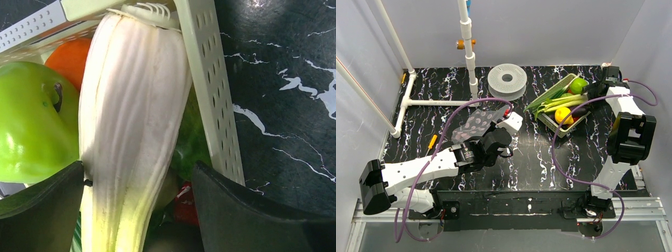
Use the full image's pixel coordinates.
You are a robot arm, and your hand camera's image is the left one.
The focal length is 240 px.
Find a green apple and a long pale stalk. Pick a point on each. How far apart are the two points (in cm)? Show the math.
Green apple: pixel (11, 138), depth ~ 12.4 cm
Long pale stalk: pixel (126, 126), depth ~ 12.3 cm
Gap in the image plane ~ 6.1 cm
Depth gap = 12.4 - 12.3 = 0.1 cm
Total distance = sqrt(gap in the image plane**2 + depth gap**2) = sqrt(6.1**2 + 0.1**2) = 6.1 cm
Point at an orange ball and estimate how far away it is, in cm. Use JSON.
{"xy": [70, 58], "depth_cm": 16.6}
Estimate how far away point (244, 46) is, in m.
0.167
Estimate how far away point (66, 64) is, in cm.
16.5
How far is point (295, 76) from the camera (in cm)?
16.1
